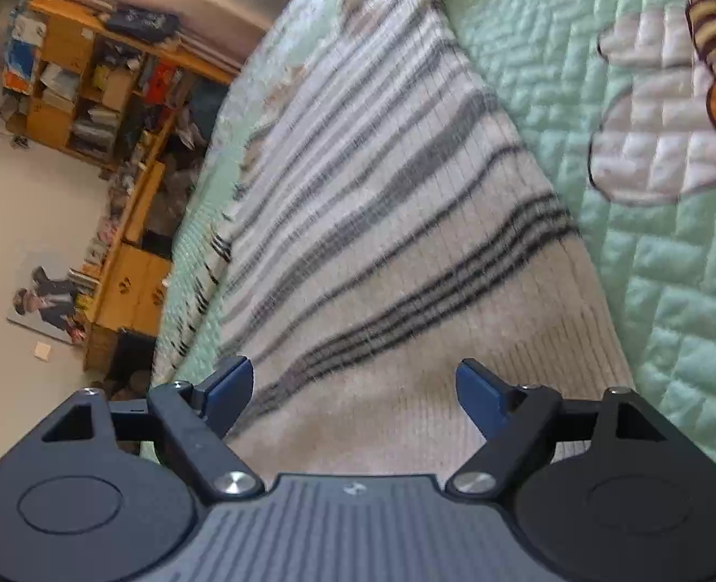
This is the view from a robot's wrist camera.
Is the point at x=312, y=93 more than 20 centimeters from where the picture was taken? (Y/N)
Y.

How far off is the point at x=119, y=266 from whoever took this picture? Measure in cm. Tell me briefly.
About 156.3 centimeters from the camera.

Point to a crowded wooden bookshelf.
x=100, y=92

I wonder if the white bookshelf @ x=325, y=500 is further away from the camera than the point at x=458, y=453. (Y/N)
I can't find the white bookshelf in this picture.

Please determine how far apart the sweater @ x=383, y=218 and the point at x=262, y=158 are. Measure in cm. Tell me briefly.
Estimated: 39.3 centimeters.

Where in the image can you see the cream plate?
I can't see the cream plate here.

